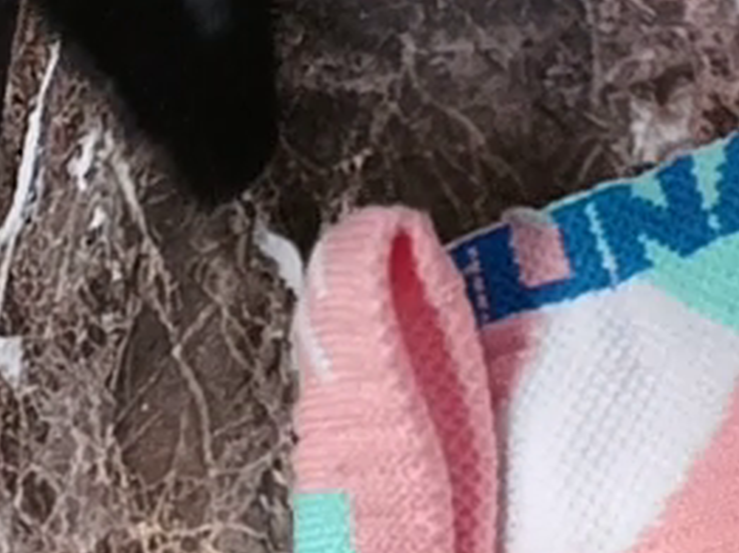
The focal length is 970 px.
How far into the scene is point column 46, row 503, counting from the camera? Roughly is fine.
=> 16 centimeters
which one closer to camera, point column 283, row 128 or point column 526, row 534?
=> Point column 526, row 534
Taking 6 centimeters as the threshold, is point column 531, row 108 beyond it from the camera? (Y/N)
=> Y
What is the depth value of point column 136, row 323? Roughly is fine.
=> 16 centimeters
